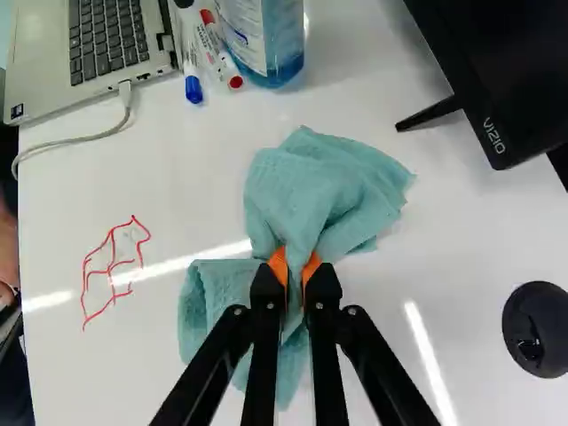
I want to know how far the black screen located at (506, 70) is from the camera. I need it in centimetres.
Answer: 15.6 centimetres
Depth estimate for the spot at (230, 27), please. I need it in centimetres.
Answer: 20.5 centimetres
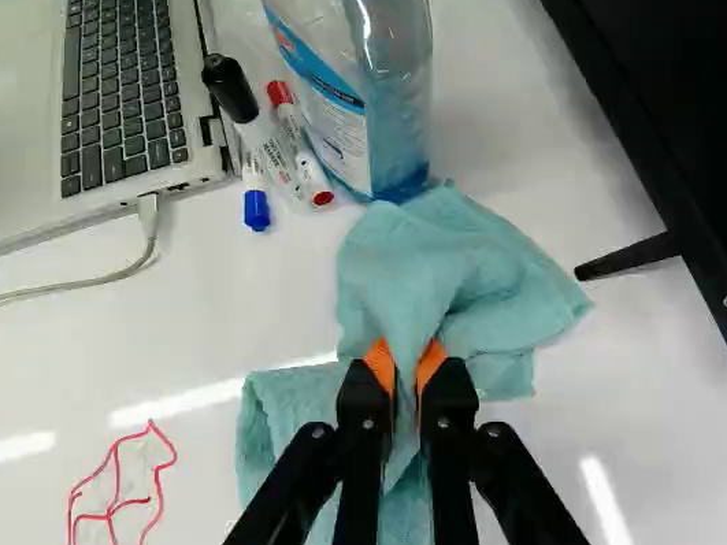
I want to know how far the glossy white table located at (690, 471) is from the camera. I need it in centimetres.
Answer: 16.8 centimetres
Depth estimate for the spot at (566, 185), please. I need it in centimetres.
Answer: 24.3 centimetres
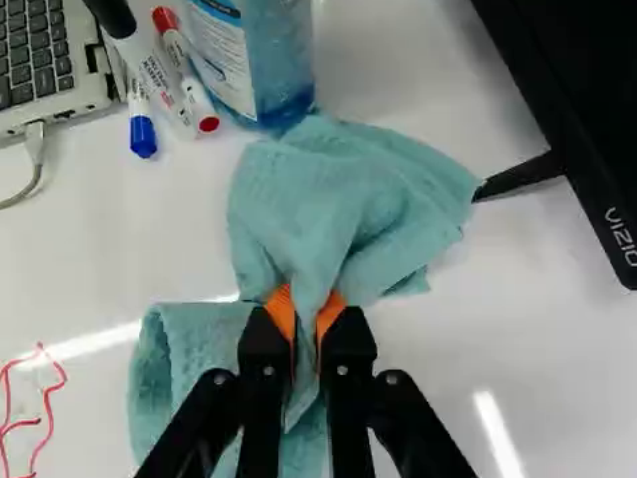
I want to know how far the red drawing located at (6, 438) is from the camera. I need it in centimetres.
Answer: 18.6 centimetres
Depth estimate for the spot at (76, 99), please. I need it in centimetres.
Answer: 23.4 centimetres
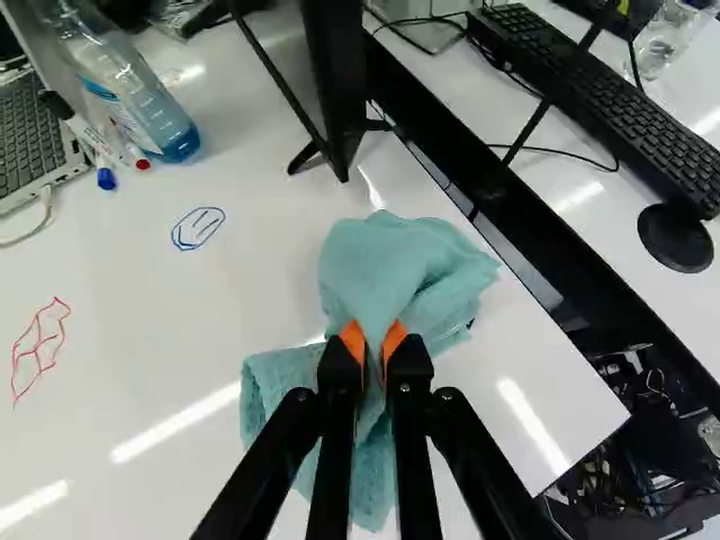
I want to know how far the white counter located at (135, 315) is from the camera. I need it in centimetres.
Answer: 29.1 centimetres
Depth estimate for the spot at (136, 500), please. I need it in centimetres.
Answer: 23.0 centimetres
